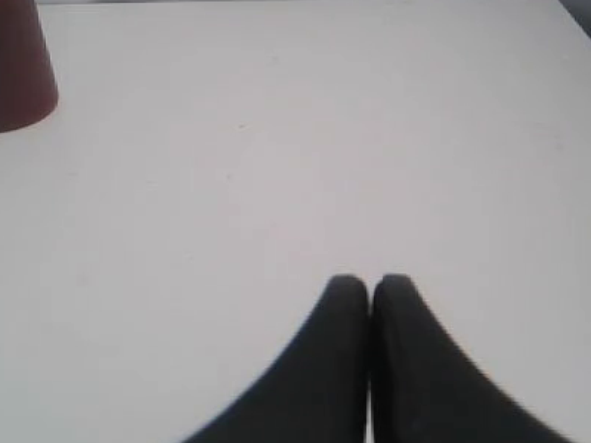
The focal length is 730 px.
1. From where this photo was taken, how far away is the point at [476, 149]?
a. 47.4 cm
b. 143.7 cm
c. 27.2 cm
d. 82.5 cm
a. 47.4 cm
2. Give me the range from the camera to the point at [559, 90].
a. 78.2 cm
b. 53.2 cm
b. 53.2 cm
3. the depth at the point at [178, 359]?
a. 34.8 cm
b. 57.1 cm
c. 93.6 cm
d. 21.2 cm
a. 34.8 cm
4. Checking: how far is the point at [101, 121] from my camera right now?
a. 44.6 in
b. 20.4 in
b. 20.4 in
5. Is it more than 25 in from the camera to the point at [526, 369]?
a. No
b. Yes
a. No
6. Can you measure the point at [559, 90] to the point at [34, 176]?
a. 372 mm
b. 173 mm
a. 372 mm
